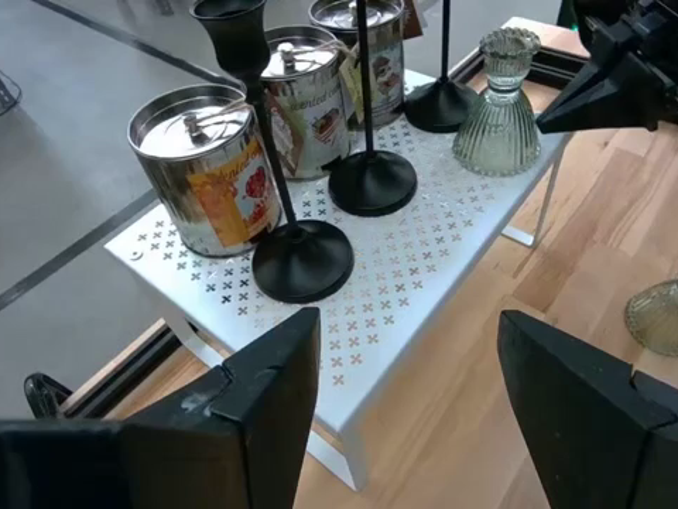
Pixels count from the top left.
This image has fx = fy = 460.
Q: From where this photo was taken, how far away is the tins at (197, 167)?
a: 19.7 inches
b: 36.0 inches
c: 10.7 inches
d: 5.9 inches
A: c
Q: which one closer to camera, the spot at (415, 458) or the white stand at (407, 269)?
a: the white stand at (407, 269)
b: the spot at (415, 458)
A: a
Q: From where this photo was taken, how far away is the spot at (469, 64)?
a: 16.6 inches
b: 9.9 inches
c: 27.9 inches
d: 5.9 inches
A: c
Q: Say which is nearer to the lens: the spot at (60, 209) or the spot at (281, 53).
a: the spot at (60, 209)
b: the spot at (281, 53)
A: b
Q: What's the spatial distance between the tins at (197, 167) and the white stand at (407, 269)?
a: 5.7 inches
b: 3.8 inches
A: a
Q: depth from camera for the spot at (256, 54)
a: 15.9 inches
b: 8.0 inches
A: b
